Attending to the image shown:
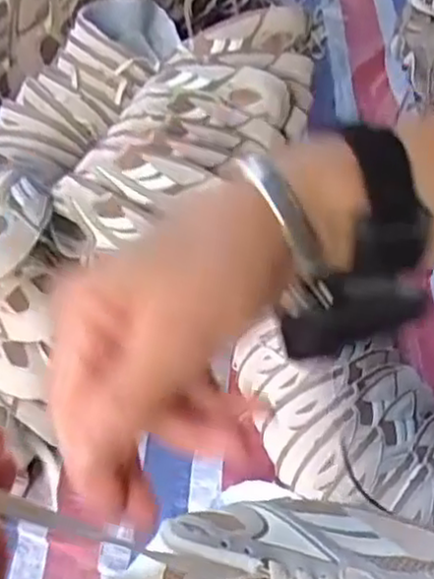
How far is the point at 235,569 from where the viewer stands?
11.96 inches

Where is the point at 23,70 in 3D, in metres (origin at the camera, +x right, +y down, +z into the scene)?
(-0.328, -0.373, 1.373)

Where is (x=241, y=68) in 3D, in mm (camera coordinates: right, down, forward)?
(41, -316, 1098)

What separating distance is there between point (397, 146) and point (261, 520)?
0.186 metres

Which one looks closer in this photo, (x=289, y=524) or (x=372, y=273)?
(x=372, y=273)

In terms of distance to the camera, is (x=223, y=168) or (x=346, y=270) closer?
(x=346, y=270)

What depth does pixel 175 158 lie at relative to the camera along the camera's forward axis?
0.998m

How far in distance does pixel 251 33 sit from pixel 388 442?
66.1 centimetres

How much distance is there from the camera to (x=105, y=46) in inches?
46.83

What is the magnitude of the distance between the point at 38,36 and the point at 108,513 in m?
1.255

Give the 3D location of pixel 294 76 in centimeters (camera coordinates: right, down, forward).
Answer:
(12.3, -31.9, 113.2)

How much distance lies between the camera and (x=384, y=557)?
1.044 ft

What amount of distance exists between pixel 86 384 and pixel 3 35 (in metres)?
1.263

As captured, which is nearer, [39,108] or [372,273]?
[372,273]

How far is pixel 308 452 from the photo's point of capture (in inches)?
30.19

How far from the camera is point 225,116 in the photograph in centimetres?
108.8

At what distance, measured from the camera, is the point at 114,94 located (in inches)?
46.63

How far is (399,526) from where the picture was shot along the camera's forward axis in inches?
13.42

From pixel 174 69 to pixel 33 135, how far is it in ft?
0.733

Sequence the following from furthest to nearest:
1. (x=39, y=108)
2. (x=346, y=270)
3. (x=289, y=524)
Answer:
(x=39, y=108), (x=289, y=524), (x=346, y=270)

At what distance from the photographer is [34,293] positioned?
913 millimetres

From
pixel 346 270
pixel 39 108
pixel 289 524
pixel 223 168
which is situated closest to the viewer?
pixel 346 270

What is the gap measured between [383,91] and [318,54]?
28.2cm
